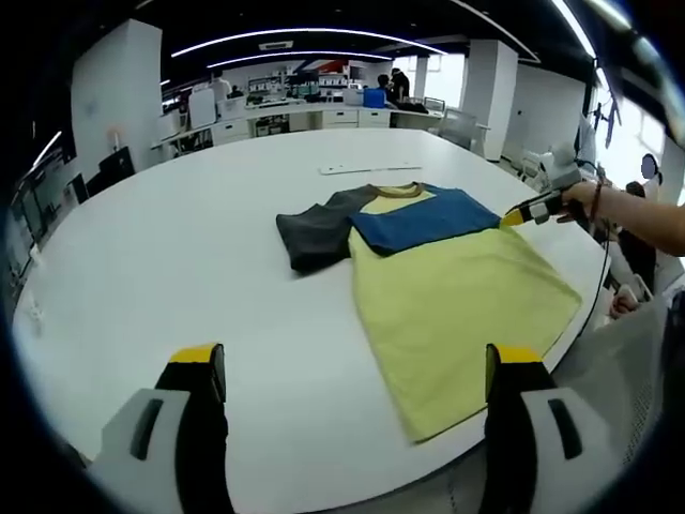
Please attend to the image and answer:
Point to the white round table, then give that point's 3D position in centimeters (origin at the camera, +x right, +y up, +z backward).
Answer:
[162, 268], at (-31.1, -2.5, -27.1)

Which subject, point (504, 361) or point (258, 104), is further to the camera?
point (258, 104)

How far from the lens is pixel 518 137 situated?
129.86 inches

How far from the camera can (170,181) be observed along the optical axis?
0.55m

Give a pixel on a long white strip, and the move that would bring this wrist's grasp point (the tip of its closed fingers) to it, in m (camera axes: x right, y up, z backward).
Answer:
[369,167], offset (0.048, 0.280, -0.454)

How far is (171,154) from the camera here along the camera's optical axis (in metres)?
1.77

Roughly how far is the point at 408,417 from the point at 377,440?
3.5cm

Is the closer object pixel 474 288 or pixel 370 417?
pixel 370 417

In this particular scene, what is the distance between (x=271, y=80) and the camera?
14.713ft

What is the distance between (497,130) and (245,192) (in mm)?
4612

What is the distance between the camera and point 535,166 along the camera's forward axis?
209.2 centimetres

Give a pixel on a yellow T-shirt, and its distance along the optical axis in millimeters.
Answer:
(450, 295), 260 millimeters

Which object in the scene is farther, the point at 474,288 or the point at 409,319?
the point at 474,288

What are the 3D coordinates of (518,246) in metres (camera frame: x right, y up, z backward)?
(0.313, 0.012, -0.344)

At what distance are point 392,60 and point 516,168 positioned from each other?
16.701ft

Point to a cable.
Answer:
(598, 288)

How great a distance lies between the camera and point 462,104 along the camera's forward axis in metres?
3.45

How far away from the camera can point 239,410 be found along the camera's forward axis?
15.0 cm

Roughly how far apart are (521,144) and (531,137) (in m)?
0.30

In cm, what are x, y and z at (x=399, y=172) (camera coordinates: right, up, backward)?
(12.4, 21.2, -56.4)

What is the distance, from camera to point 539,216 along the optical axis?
279 millimetres
